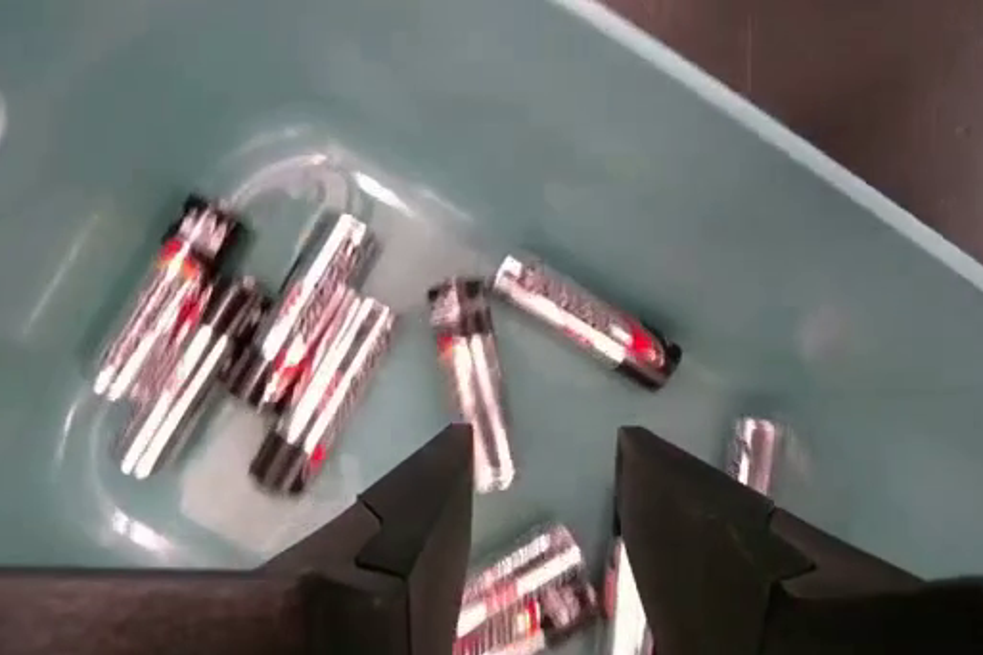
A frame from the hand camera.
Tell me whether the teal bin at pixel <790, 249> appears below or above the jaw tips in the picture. above
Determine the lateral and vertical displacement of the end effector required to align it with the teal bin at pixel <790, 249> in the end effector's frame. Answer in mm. 42 millimeters to the right and 35 millimeters up
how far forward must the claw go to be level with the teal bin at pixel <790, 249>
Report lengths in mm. 10 millimeters
